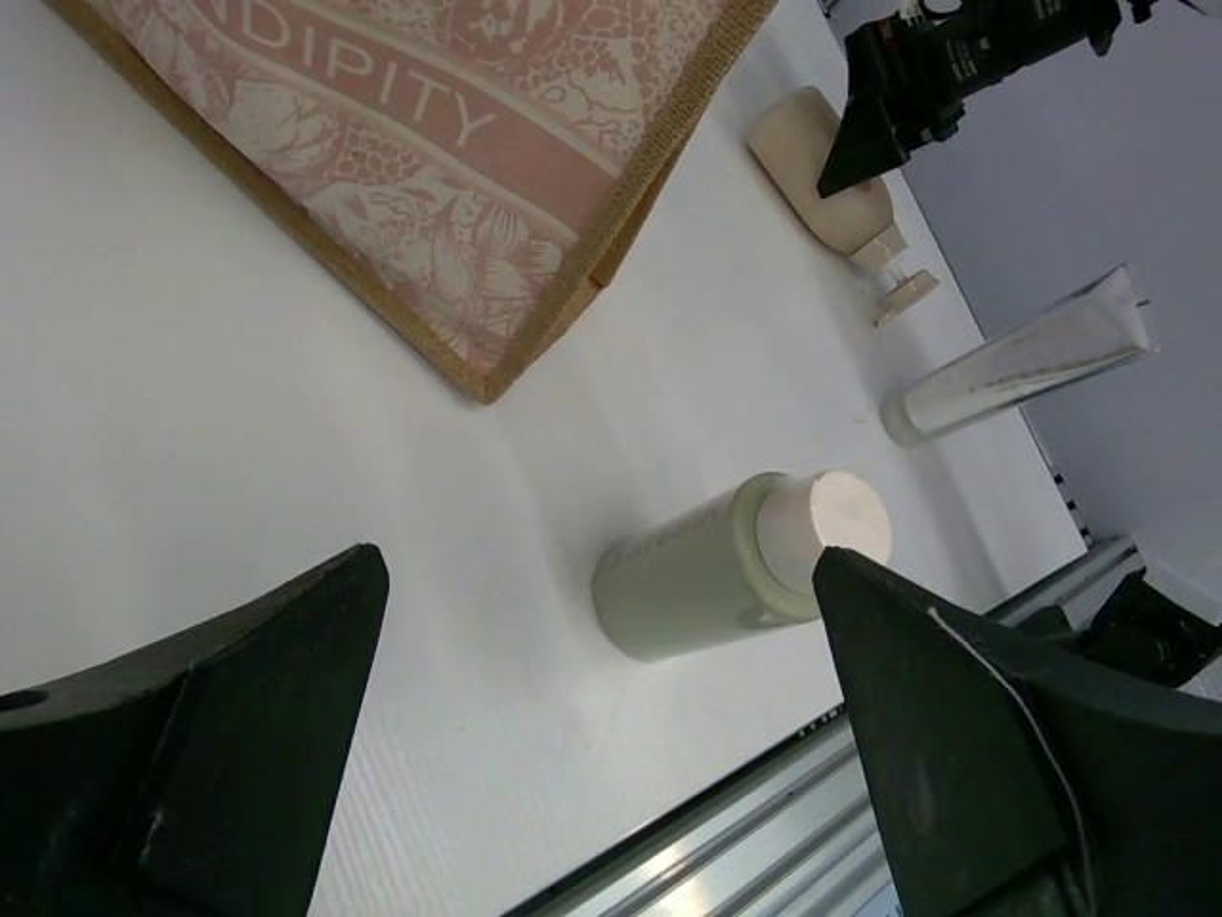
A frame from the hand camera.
* **the cream cylinder width (cm):** 6.2
* **3D dist the cream cylinder near <718, 574> to the bag near <468, 153> (cm):** 20.8
* **range to the bag (cm):** 31.2
